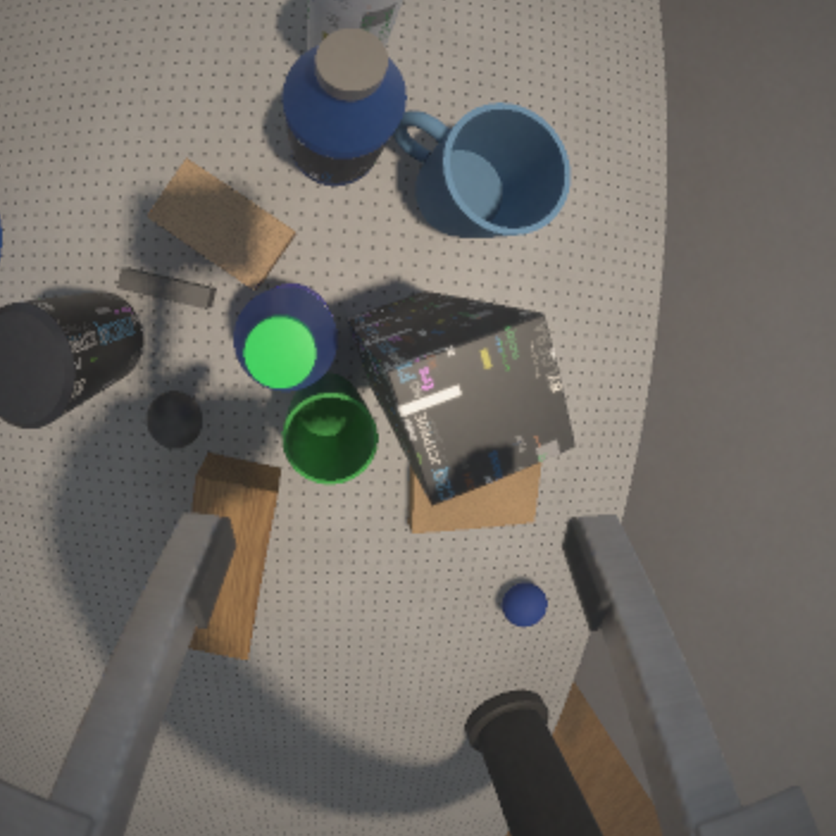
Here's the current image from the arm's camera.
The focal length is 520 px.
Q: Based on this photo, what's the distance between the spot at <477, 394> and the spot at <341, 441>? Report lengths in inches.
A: 7.5
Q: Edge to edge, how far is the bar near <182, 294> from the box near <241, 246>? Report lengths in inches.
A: 0.6
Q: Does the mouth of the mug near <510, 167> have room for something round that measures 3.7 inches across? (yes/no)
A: no
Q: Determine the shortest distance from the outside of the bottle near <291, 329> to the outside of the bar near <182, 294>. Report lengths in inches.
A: 1.2
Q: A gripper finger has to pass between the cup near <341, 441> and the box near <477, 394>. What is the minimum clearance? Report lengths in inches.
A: 0.3
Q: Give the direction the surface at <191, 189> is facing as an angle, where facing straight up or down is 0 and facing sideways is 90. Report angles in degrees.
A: 0
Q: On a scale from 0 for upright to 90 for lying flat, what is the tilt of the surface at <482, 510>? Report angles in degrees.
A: 90
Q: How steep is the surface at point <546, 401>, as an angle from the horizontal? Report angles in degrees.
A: 0
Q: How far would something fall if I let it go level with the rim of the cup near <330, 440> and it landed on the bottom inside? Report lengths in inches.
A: 3.0
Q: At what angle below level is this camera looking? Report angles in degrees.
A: 70
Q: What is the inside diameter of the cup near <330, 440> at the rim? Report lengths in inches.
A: 2.0
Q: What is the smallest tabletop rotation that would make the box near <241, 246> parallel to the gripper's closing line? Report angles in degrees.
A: 36
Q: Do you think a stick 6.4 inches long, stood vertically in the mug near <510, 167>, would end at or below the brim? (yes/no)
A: no
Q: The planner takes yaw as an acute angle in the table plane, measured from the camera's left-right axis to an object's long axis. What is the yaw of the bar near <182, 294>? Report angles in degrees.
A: 16
